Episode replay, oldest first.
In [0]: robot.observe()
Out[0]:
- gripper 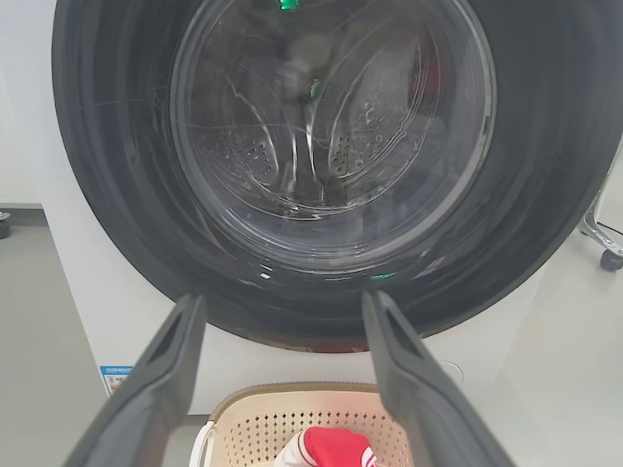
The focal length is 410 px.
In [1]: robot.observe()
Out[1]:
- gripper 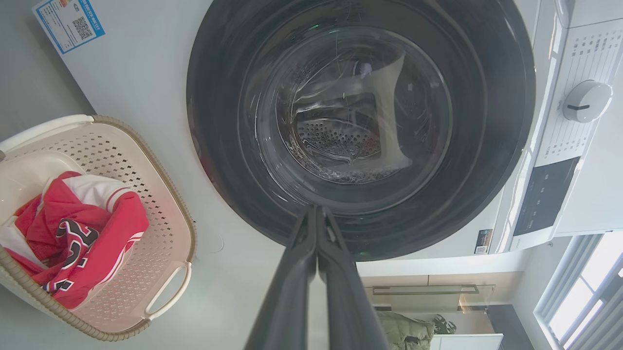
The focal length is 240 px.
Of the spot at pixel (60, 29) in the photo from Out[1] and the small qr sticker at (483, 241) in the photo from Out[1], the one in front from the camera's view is the spot at pixel (60, 29) in the photo from Out[1].
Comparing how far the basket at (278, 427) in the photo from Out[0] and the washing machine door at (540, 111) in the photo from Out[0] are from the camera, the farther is the basket.
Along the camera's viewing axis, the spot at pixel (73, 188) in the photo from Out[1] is 30.1 cm out.
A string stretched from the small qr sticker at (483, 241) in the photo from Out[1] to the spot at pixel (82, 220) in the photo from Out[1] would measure 56.6 cm.
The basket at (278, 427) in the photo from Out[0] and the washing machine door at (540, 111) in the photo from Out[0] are 43.4 cm apart.
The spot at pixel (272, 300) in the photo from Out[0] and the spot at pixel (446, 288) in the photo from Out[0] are 17.2 cm apart.
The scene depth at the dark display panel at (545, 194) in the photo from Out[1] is 32.0 cm.
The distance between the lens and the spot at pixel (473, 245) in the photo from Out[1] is 37.0 cm.
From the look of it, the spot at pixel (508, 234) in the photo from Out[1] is 35.4 cm from the camera.
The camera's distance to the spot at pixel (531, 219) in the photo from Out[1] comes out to 34.1 cm.
